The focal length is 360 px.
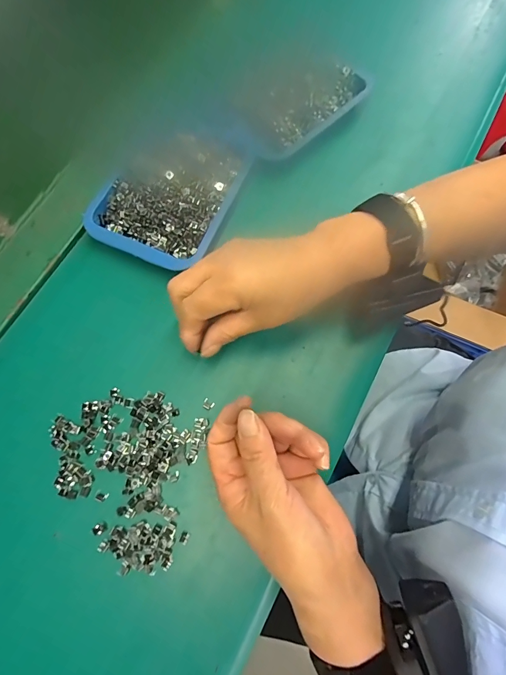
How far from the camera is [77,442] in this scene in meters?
0.286

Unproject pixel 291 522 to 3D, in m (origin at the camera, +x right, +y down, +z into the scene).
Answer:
(0.023, 0.109, 0.210)

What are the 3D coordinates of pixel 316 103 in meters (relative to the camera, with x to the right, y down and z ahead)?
(0.064, -0.234, 0.356)

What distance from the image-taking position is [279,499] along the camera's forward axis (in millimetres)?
212

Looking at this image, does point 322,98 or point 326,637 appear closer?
point 326,637

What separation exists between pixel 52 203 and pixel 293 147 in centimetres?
24.4

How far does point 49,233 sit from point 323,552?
34.9 cm

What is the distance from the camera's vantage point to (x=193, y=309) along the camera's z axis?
24.7cm

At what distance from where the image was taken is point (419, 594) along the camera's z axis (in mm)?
211

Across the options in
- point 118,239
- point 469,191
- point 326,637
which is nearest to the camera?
point 326,637

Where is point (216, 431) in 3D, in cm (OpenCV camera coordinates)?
(-2.6, 6.6, 25.0)

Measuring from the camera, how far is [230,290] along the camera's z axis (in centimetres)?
23.4

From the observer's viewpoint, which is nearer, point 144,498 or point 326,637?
point 326,637

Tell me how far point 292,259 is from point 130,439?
18.9cm

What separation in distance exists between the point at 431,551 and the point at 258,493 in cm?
12.5

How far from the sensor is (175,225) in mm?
320

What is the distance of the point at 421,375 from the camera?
0.435 meters

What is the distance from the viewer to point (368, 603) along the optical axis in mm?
220

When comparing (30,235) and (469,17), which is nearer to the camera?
(30,235)

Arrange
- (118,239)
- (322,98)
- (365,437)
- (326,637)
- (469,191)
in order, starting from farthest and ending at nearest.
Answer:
(365,437)
(322,98)
(118,239)
(469,191)
(326,637)

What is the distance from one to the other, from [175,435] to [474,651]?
0.749 feet

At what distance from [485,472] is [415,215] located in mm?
183

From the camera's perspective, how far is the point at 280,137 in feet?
1.151
